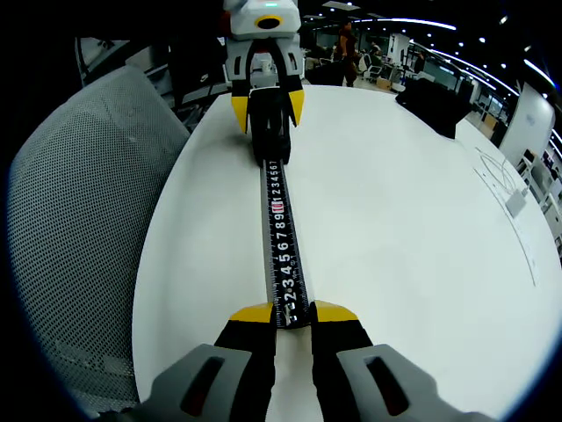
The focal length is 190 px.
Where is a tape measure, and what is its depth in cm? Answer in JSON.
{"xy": [282, 248], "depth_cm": 14.5}
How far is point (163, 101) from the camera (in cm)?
23.8
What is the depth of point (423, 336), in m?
0.10
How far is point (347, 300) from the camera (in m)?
0.13
